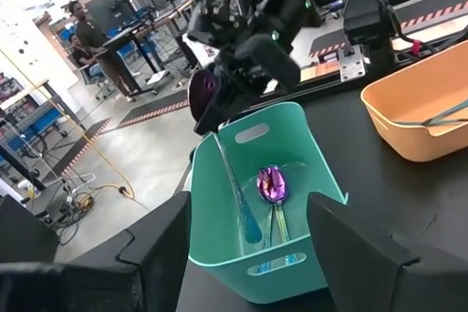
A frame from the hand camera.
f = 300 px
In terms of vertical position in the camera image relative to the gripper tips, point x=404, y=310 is further down.
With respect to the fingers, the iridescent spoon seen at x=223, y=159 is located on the left.
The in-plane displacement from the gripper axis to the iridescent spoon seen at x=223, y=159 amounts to 0.5 inches to the left and 5.3 inches down.
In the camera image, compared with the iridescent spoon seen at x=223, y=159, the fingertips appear lower.
